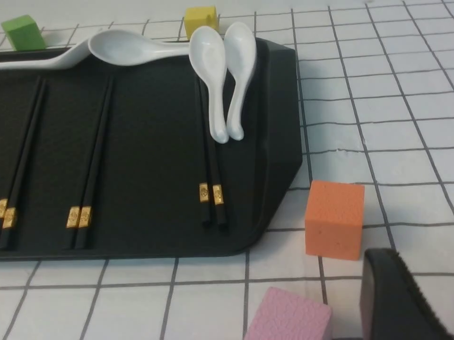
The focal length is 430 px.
**I'm about to grab the orange cube at 334,219. How wide is it, in cm?**
3.4 centimetres

**How much length does the orange cube at 334,219 have, in cm?**
4.9 centimetres

**How far away does the orange cube at 334,219 sit from the point where this was shot, in cm?**
26.0 centimetres

